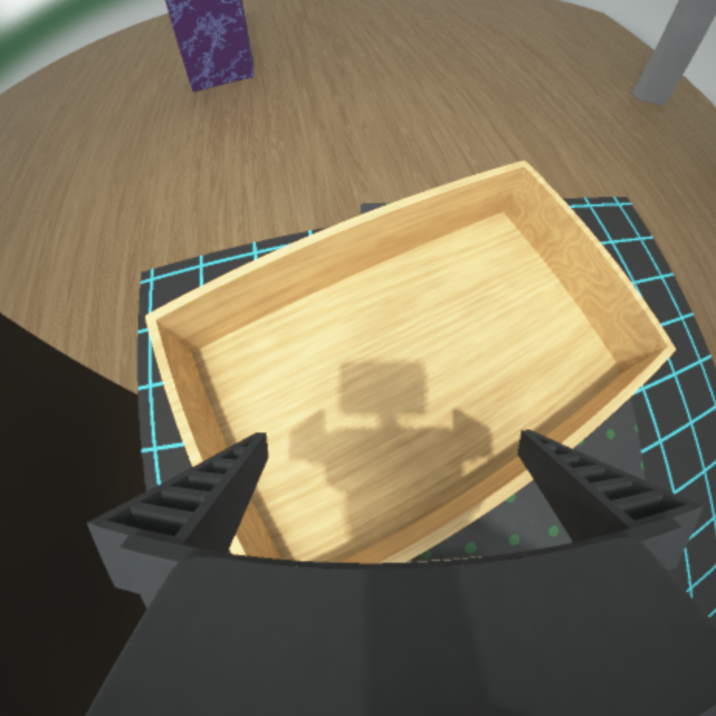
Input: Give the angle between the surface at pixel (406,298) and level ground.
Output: Roughly 0 degrees.
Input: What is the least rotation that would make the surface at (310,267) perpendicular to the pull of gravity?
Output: Roughly 90 degrees.
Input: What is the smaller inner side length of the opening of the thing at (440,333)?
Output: Roughly 0.216 metres.
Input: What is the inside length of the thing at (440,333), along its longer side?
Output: Roughly 0.356 metres.
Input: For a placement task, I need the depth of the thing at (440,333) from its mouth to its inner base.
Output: Roughly 0.072 metres.
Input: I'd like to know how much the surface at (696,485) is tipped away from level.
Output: Roughly 0 degrees.
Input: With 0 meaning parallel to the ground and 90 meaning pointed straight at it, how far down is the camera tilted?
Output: Roughly 70 degrees.
